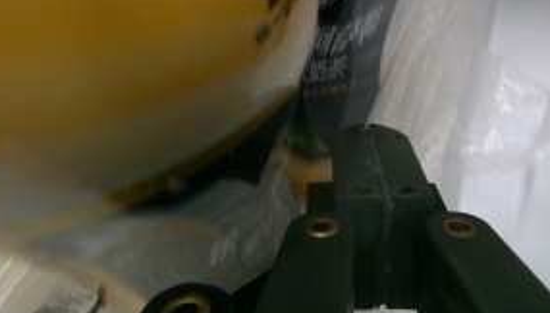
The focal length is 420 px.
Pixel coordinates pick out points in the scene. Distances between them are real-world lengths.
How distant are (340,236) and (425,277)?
0.019m

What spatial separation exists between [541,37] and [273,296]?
0.713 ft

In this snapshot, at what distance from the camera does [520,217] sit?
154 mm

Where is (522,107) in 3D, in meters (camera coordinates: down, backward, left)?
(-0.023, -0.180, -0.114)

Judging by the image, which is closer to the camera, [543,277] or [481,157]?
[543,277]

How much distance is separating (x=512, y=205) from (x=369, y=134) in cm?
8.7

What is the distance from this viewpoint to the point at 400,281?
0.078 metres

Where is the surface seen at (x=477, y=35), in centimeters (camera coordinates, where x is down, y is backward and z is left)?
(-6.2, -20.2, -10.4)

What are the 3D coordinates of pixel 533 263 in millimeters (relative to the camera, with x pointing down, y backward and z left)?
(40, -145, -95)

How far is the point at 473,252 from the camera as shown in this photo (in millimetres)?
62

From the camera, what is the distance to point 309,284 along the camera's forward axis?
0.059m

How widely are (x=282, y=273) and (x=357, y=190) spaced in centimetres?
2.7

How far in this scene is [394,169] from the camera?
8.8 centimetres

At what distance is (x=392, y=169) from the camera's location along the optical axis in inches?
3.47

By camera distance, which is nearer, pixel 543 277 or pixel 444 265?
pixel 444 265

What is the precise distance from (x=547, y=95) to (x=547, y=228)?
2.74 inches

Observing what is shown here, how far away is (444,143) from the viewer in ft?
0.566

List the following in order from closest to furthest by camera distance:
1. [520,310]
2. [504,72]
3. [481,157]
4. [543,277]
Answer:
[520,310] < [543,277] < [481,157] < [504,72]

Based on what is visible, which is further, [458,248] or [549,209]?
[549,209]

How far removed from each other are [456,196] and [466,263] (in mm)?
110

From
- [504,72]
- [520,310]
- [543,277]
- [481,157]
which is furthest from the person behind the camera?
[504,72]

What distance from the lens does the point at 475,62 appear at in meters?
0.195

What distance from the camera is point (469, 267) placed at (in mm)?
59
